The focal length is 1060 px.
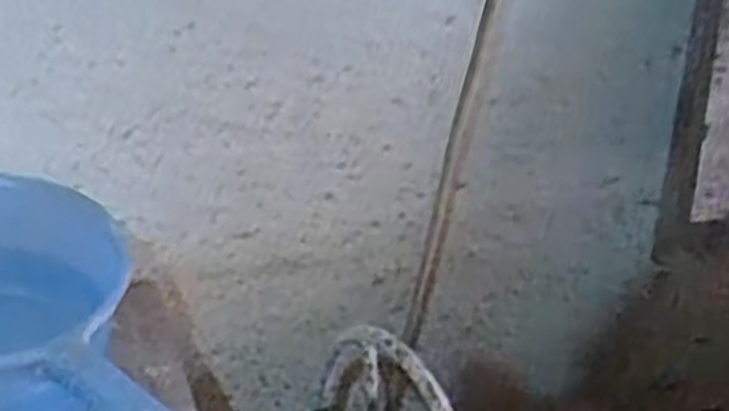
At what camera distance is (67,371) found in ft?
1.823

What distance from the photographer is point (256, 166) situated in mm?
775

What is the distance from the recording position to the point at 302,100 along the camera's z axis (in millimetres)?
762

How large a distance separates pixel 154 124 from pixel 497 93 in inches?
10.67

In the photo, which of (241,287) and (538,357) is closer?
(241,287)

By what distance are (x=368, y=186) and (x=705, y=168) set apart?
9.57 inches

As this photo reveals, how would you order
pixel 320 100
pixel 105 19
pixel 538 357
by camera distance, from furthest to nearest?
pixel 538 357
pixel 320 100
pixel 105 19

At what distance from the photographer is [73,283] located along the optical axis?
0.669m

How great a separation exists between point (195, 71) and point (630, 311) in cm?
45.6

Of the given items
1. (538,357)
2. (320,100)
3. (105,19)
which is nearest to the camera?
(105,19)

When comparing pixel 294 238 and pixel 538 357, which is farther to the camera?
pixel 538 357

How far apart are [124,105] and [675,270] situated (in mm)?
491

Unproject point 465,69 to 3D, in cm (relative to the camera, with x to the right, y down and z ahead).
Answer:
(7.3, -9.8, 81.0)

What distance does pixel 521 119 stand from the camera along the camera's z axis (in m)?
0.862

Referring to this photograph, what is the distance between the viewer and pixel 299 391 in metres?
0.915

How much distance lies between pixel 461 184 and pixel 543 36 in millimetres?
126

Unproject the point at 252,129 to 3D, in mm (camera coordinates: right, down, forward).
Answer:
(-80, -53, 757)

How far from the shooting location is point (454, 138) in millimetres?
844

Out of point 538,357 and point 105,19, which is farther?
point 538,357

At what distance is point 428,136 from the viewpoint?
0.825 m

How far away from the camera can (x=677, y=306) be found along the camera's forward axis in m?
0.934

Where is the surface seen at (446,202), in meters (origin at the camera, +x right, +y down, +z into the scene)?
(0.065, -0.001, 0.869)
